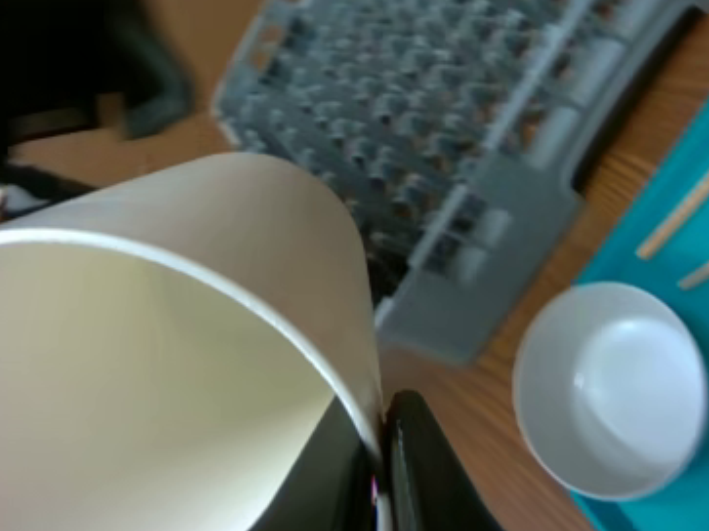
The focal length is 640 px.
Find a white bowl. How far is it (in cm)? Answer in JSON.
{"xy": [610, 379], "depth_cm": 40.2}
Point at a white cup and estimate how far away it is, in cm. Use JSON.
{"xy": [81, 379], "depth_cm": 12.4}
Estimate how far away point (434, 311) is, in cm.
46.0
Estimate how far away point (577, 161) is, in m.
0.453
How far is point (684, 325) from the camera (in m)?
0.383
